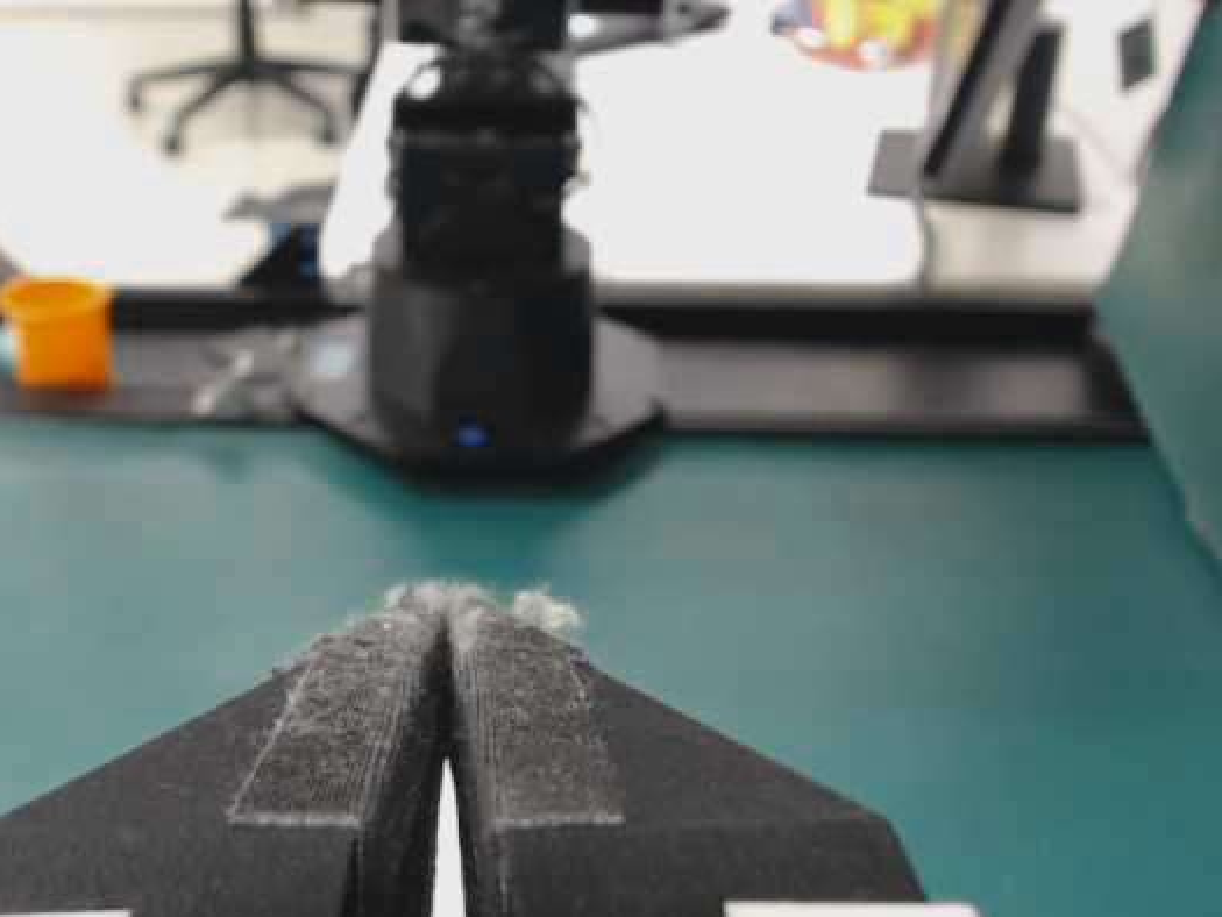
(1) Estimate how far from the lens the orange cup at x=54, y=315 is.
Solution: 84.5cm
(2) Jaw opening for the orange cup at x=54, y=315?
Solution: 5.2cm
